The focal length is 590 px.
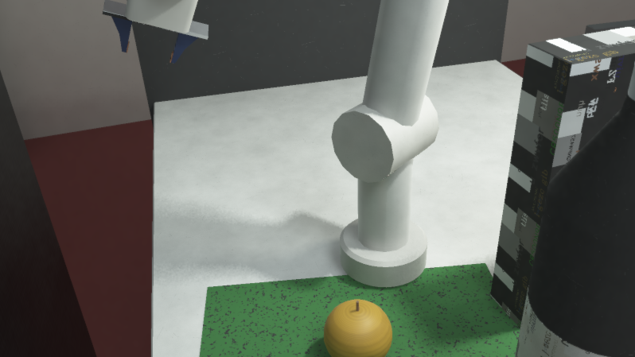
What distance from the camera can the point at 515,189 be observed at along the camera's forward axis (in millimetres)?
521

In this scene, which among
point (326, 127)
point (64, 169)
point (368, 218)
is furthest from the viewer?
point (64, 169)

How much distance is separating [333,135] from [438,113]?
1.520 feet

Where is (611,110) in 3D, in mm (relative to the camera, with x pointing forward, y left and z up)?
(459, -230, 53)

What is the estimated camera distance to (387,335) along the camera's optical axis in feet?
1.660

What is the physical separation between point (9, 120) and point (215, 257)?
0.564 metres

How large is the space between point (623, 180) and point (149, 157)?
257.9 cm

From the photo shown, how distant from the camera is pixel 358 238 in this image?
631mm

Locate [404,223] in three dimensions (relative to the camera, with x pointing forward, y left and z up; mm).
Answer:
(605, -90, -47)

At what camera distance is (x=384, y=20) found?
19.17 inches

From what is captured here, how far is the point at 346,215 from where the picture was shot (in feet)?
2.419

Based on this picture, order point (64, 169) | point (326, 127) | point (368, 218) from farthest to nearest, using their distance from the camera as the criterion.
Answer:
point (64, 169) > point (326, 127) > point (368, 218)

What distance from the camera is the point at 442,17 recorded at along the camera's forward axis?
1.591 feet

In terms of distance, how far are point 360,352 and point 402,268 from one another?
0.130 metres

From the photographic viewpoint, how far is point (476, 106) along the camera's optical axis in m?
1.003

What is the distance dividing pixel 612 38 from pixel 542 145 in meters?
0.100

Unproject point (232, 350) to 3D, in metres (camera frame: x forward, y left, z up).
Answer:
(0.551, 0.080, -0.162)

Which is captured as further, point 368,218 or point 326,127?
point 326,127

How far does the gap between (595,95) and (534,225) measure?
12.1cm

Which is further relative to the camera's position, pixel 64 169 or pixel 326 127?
pixel 64 169

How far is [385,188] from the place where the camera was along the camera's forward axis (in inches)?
22.56

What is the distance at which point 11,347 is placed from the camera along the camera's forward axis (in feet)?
2.809
